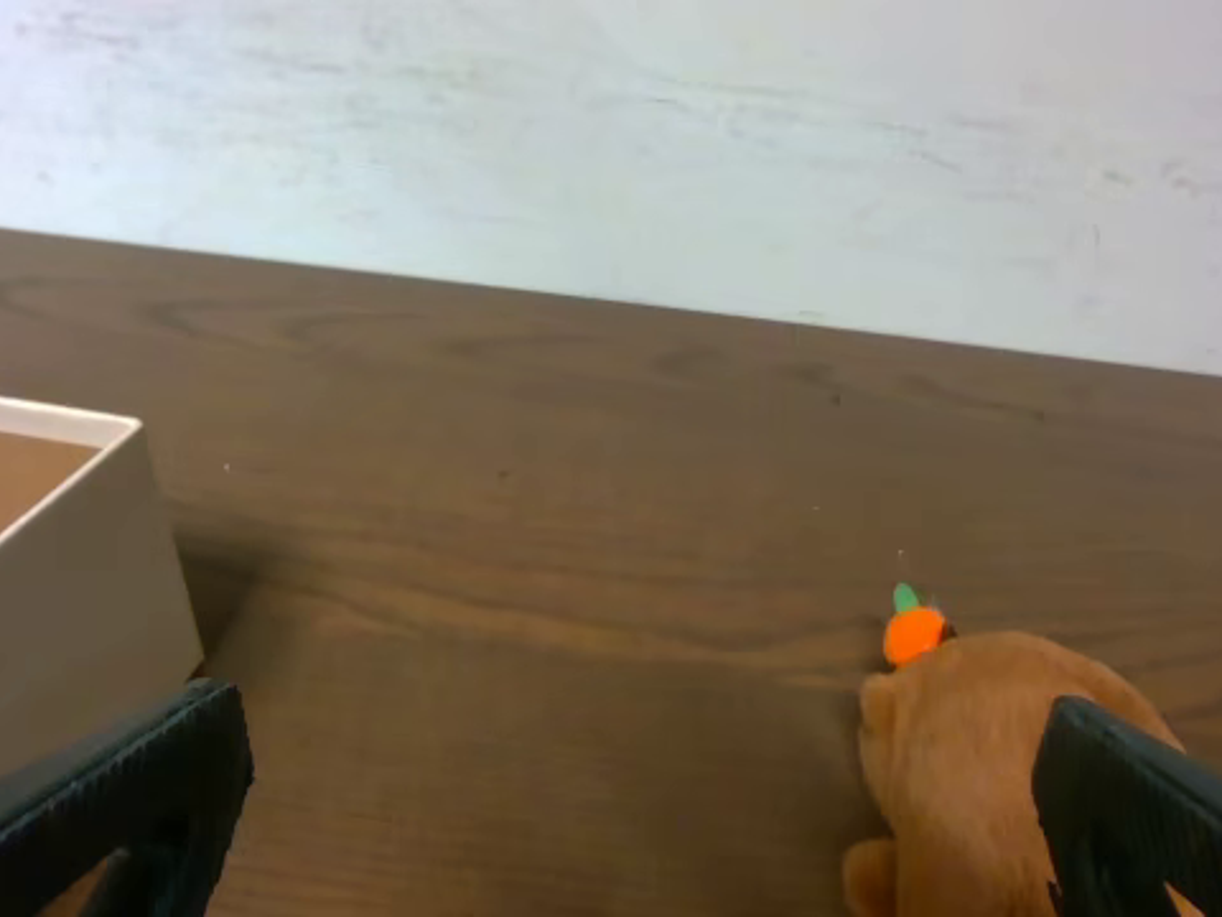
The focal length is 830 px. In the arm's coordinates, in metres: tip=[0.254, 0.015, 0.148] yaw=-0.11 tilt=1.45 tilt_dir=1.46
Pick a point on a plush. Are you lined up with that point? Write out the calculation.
Plush: at (955, 711)
Going straight down, the gripper lands: below the image
Gap right in the image: about 0.092 m
Gap up in the image: about 0.092 m
Image right, in the arm's axes = (cos(yaw), sin(yaw)) = (cos(-0.11), sin(-0.11)) = (0.994, -0.110)
Image up, in the arm's axes = (-sin(yaw), cos(yaw)) = (0.110, 0.994)
Move = gap right * image right + gap up * image up = 0.092 * (0.994, -0.110) + 0.092 * (0.110, 0.994) = (0.102, 0.081) m
Goal = tip + move = (0.254, 0.015) + (0.102, 0.081) = (0.356, 0.096) m
Distance to move = sqrt(0.102^2 + 0.081^2) = 0.130 m
Lined up (within 0.02 m)? 0.130 >= 0.02, so no
